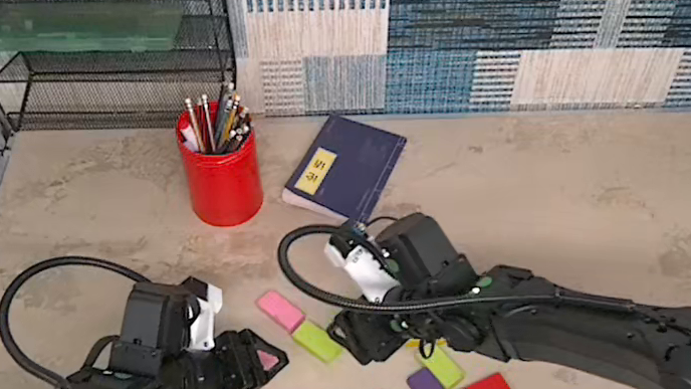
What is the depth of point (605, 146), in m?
1.209
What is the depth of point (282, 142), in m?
1.209
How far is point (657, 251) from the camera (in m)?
1.073
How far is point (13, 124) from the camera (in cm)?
111.3
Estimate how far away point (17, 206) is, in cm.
113.6
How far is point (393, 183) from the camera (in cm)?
116.0
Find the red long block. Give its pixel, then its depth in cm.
(492, 388), 93.6 cm
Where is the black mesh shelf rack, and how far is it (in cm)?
(65, 32), 95.3 cm
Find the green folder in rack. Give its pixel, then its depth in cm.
(4, 28), 101.7 cm
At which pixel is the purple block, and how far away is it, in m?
(422, 383), 0.939 m
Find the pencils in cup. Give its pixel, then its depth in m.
(222, 124), 1.047 m
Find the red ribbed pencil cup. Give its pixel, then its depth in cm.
(225, 187), 108.1 cm
